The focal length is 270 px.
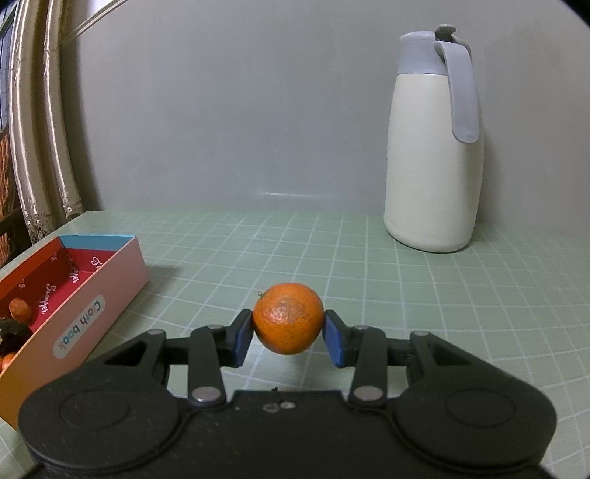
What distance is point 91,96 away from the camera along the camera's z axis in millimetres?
483

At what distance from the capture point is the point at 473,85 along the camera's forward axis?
0.569ft

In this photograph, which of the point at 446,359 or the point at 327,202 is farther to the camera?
the point at 327,202

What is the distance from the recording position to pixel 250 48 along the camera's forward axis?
36.3 cm

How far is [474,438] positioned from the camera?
0.035 m

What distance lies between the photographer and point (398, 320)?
0.218 m

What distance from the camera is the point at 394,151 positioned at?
29.4cm

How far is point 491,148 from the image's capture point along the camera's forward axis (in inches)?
12.77

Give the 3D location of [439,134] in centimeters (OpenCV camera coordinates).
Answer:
(15.8, -12.2, 23.6)

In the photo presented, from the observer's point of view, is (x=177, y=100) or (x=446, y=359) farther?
(x=177, y=100)

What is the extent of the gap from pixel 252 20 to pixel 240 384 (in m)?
0.508

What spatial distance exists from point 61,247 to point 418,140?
18.91 inches

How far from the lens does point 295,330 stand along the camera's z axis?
121mm

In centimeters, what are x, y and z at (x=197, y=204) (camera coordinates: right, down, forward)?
(-18.6, -9.6, 53.5)

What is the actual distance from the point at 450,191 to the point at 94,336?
389 millimetres

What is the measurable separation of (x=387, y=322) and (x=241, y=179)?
369mm

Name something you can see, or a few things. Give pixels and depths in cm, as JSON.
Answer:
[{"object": "cream jug", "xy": [432, 147], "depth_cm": 24.7}, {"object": "green bench", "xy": [369, 265], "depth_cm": 29.6}, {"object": "mandarin", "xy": [288, 318], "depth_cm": 12.2}]

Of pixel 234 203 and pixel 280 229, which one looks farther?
pixel 234 203
